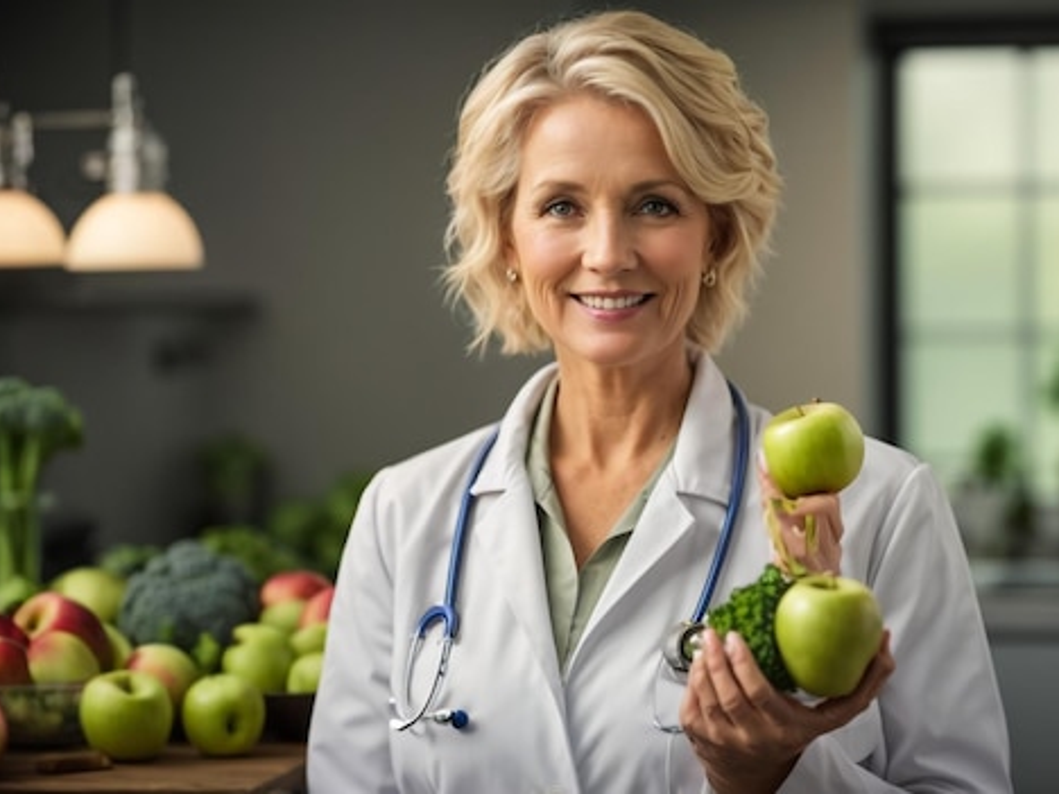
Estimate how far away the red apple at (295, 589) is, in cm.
285.0
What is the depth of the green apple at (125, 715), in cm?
237.3
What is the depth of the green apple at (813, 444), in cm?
169.5
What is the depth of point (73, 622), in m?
2.61
